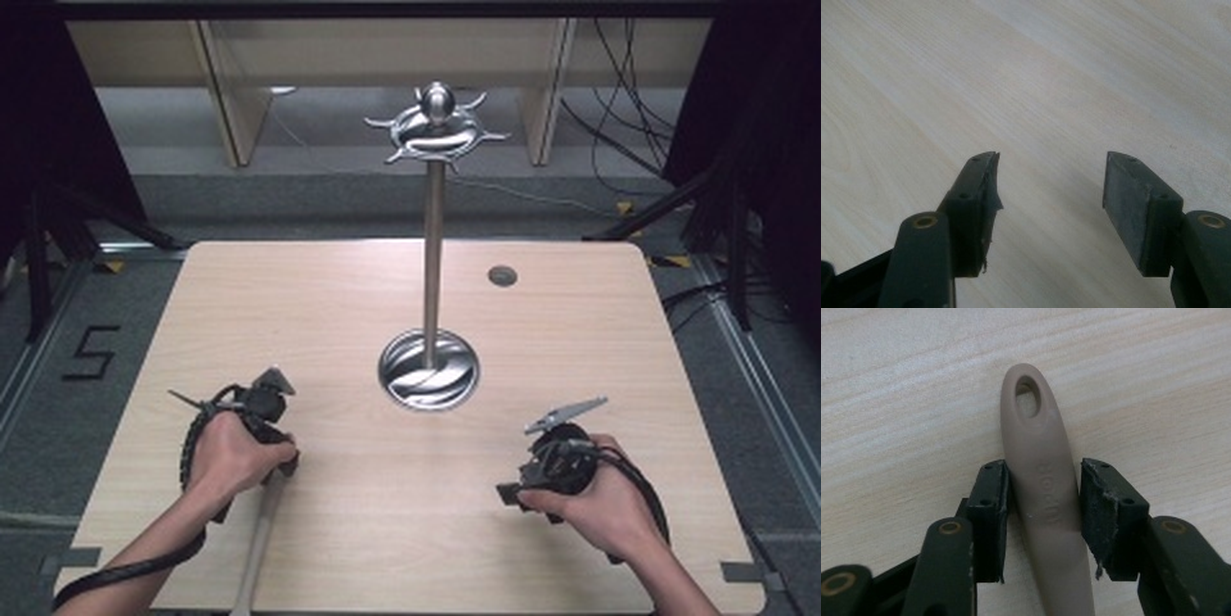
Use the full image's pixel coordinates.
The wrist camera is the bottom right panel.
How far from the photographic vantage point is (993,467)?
0.302 ft

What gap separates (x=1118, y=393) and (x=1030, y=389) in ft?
0.146

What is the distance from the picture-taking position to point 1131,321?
0.380 feet

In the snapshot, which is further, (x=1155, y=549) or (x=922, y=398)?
(x=922, y=398)

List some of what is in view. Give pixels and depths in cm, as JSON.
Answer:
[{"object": "beige handle", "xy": [1047, 495], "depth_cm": 9.2}]

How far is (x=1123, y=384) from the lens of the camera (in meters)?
0.119

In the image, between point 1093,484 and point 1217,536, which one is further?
point 1217,536

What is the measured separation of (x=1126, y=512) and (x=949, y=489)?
0.252ft

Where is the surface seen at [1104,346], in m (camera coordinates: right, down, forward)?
(0.033, -0.048, 0.117)

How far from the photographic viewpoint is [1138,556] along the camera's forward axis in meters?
0.074

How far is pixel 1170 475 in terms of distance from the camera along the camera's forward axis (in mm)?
125

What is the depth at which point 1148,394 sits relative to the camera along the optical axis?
0.393 feet

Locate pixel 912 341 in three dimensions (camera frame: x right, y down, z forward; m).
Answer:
(-0.046, -0.049, 0.111)

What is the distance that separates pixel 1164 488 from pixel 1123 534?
6.5cm

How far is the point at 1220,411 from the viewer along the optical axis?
0.402 ft

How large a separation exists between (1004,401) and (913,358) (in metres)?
0.050

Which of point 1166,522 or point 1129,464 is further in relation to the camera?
point 1129,464

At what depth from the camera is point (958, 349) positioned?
0.113 metres
